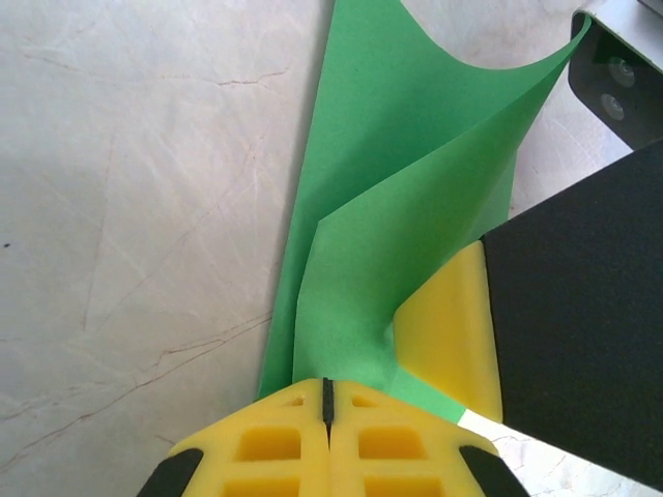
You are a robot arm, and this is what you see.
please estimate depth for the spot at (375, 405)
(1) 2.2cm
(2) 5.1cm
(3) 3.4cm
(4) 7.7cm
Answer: (4) 7.7cm
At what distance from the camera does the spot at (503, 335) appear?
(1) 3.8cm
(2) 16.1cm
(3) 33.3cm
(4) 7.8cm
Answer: (4) 7.8cm
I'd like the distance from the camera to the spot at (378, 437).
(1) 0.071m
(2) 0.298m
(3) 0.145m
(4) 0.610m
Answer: (1) 0.071m
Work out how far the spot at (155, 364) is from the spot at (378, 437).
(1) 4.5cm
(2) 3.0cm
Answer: (1) 4.5cm
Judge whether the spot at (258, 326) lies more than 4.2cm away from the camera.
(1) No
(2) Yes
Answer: (2) Yes
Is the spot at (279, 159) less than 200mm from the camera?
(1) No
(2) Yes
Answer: (2) Yes
